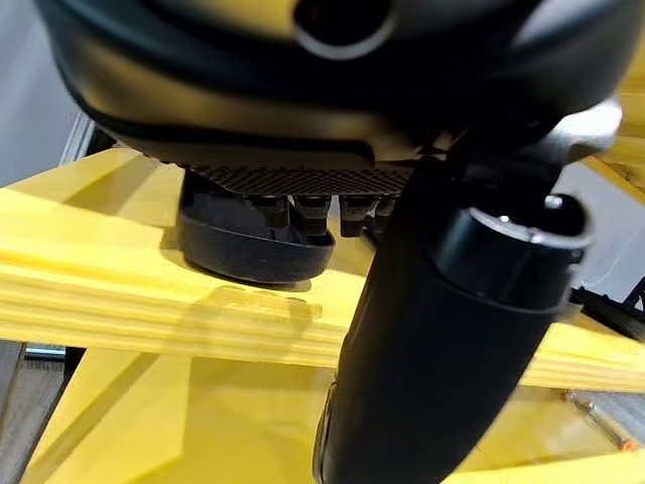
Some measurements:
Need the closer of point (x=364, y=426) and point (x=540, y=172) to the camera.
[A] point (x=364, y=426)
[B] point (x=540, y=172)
[B] point (x=540, y=172)
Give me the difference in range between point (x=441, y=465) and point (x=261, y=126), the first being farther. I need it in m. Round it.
0.02 m.
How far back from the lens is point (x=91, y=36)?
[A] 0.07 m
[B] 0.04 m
[B] 0.04 m
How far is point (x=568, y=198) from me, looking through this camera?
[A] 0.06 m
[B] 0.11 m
[A] 0.06 m
